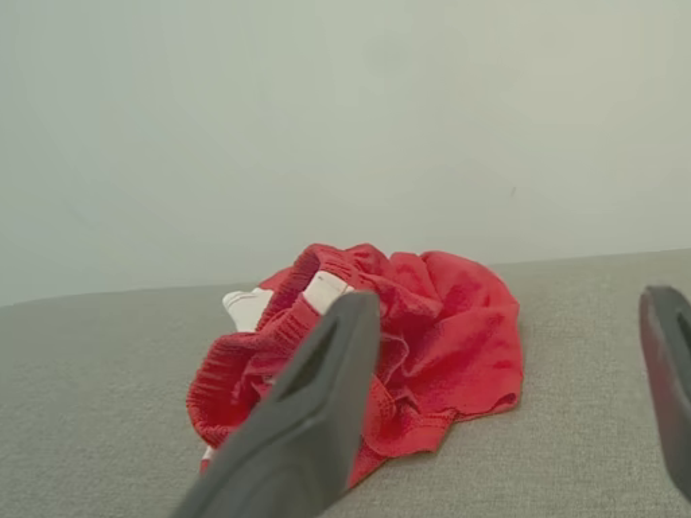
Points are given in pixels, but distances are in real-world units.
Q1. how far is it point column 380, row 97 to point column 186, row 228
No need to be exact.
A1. 31 cm

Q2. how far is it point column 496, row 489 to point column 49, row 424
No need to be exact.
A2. 27 cm

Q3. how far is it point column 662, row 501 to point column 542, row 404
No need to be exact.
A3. 8 cm

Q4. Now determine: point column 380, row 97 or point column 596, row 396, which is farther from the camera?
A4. point column 380, row 97

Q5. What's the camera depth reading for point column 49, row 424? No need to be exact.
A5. 42 cm

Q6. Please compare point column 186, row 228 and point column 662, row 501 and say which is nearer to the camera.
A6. point column 662, row 501

